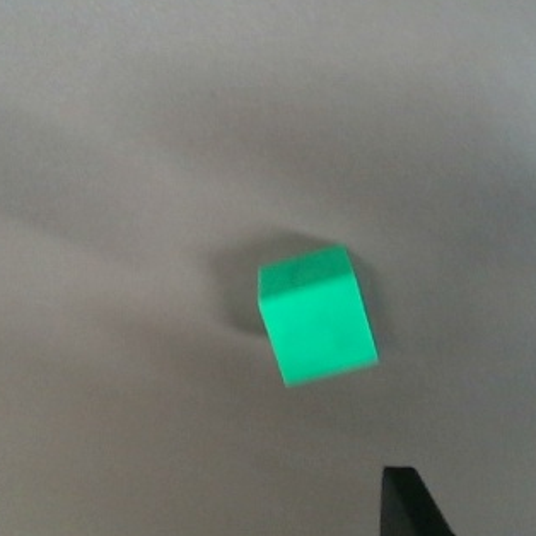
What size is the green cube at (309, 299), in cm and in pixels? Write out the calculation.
Actual size ≈ 4.3 cm
Opposite edges: (298, 257), (331, 374)
Apparent size = sqrt((331 - 298)^2 + (374 - 257)^2) = 122 px
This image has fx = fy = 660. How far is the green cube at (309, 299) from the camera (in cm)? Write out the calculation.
Distance from the camera = focal length * actual size / apparent size = 660 * 4.3 / 122 = 23.3 cm
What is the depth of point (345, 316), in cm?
22.2
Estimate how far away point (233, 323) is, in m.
0.259
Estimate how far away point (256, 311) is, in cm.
25.7
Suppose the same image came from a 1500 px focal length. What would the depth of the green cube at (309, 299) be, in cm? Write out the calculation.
Distance from the camera = focal length * actual size / apparent size = 1500 * 4.3 / 122 = 52.9 cm
